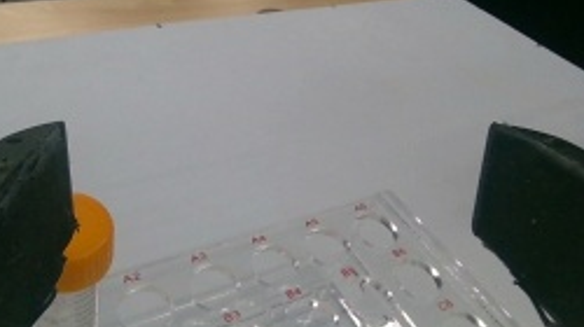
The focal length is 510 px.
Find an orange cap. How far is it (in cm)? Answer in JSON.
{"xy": [89, 248], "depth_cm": 11.0}
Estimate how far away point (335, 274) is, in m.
0.18
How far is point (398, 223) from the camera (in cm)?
20.3
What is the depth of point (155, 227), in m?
0.27
